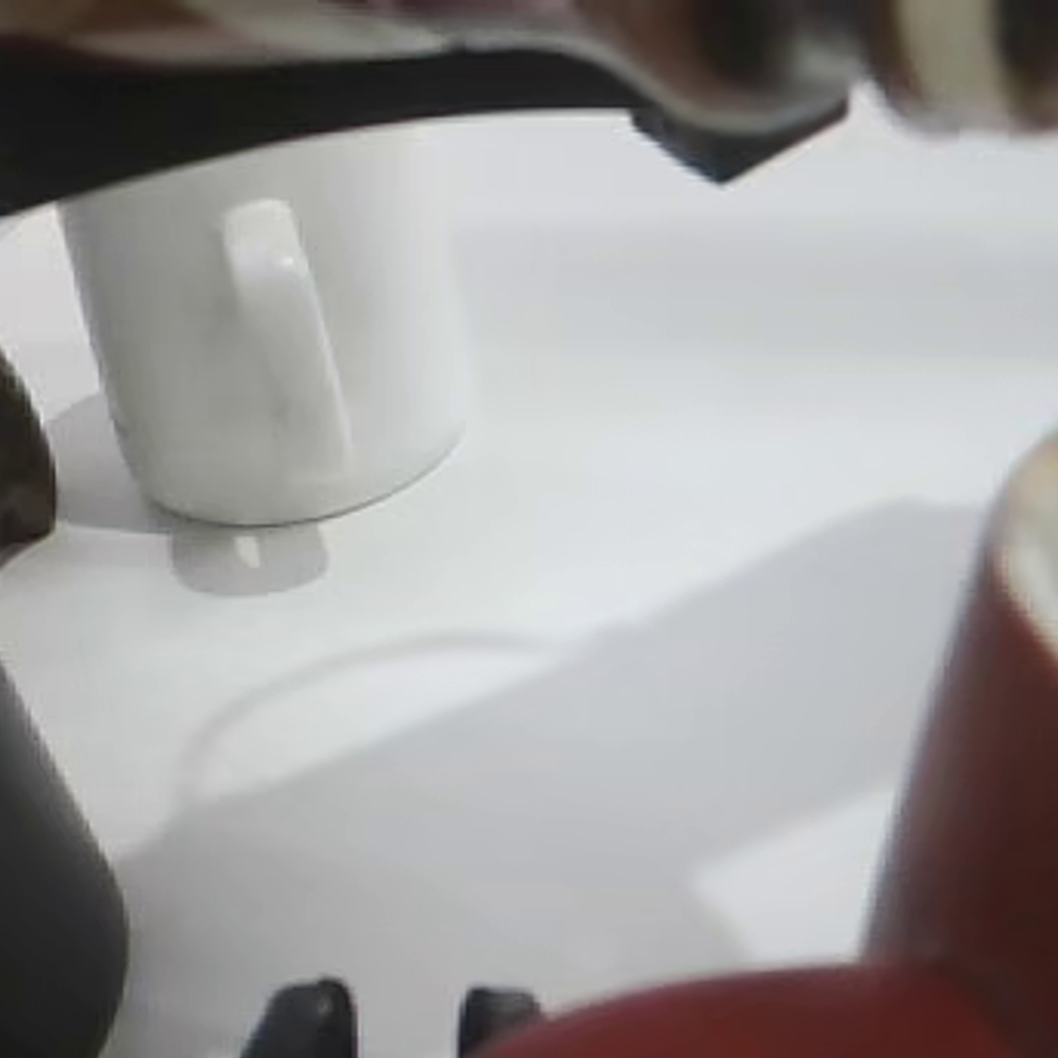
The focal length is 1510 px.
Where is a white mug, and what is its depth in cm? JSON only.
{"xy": [266, 294], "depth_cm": 30.4}
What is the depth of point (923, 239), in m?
0.407
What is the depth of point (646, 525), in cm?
32.5
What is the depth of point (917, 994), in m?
0.079
